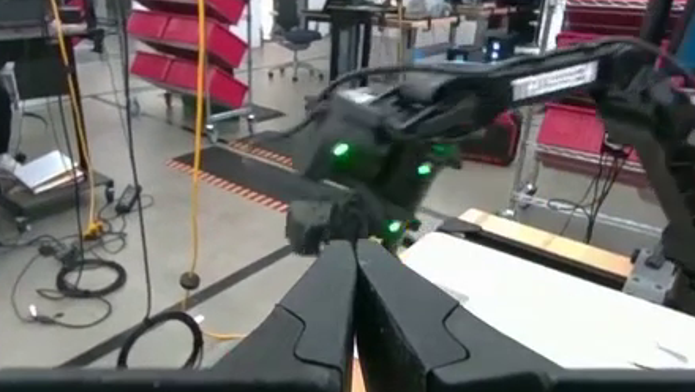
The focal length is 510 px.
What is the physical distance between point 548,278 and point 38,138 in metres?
3.525

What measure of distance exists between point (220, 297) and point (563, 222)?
1773mm

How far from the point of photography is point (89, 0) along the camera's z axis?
2353 millimetres

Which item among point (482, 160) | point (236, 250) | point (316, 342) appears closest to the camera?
point (316, 342)

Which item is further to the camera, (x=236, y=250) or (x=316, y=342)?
(x=236, y=250)

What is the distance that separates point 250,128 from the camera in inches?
155.80

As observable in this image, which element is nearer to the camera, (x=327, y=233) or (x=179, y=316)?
(x=327, y=233)

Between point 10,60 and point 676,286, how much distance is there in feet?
8.508

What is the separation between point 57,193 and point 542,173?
8.728ft

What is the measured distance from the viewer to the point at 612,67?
51.0 cm

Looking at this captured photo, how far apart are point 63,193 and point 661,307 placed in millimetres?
2745

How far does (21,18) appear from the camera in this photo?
2.195m

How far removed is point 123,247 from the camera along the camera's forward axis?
2.412 metres

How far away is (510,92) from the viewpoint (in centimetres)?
46.4

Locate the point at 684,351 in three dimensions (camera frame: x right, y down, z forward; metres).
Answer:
(0.410, 0.190, 0.658)

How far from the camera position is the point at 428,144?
44.4 centimetres

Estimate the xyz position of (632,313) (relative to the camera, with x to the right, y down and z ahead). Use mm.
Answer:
(378, 156, 712)

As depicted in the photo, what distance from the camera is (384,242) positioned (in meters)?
0.471

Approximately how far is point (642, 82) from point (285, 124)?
3768 millimetres

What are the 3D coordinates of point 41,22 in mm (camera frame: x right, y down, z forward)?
(-1432, -810, 2258)

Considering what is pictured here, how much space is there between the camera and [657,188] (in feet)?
2.099

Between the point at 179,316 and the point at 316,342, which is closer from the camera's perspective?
the point at 316,342

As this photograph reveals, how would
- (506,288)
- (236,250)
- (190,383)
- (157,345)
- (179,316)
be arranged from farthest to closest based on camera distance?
(236,250), (157,345), (179,316), (506,288), (190,383)
